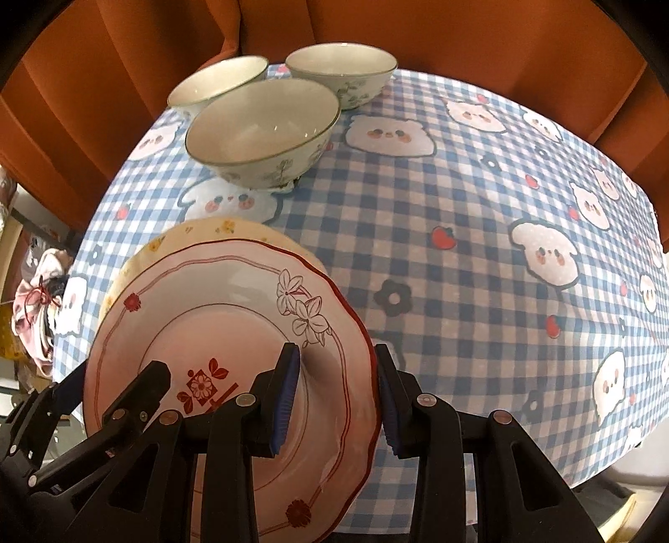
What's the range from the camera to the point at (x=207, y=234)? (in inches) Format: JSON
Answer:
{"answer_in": 6.3}
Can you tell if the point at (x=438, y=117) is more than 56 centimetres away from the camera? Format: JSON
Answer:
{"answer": false}
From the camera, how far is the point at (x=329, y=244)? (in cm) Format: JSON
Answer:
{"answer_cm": 20.2}
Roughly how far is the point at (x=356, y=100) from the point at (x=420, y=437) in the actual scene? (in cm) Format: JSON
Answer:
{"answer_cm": 29.2}
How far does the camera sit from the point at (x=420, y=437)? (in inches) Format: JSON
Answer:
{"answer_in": 2.5}
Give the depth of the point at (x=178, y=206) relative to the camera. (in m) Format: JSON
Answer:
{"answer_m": 0.221}
